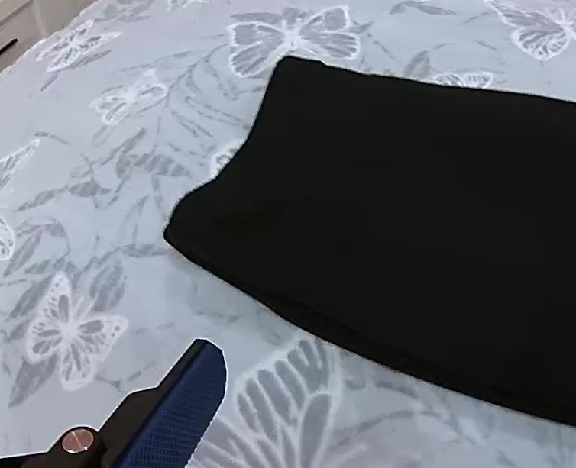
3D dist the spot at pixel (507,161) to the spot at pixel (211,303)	7.4 inches
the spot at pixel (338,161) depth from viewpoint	10.9 inches
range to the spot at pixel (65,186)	12.8 inches
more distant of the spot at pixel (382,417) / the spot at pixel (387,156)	The spot at pixel (387,156)
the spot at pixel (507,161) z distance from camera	10.0 inches
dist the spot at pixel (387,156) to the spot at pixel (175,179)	5.6 inches
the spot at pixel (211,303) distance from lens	9.7 inches
